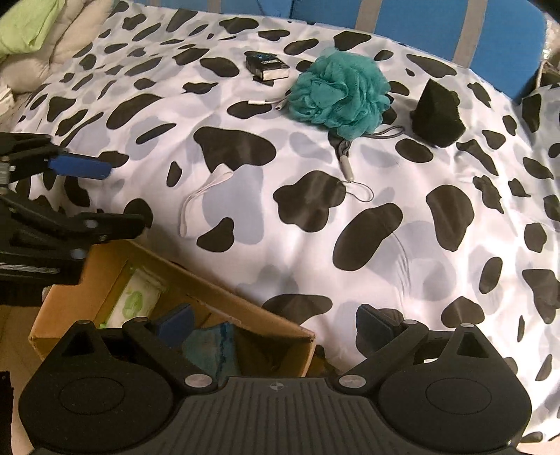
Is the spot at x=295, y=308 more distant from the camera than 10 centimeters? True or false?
true
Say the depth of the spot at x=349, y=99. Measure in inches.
10.0 inches
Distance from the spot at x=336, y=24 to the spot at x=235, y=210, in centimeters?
51.8 centimeters
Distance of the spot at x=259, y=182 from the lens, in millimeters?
269 millimeters
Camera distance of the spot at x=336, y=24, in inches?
16.8 inches
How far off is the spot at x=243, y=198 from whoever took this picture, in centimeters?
26.3 centimeters
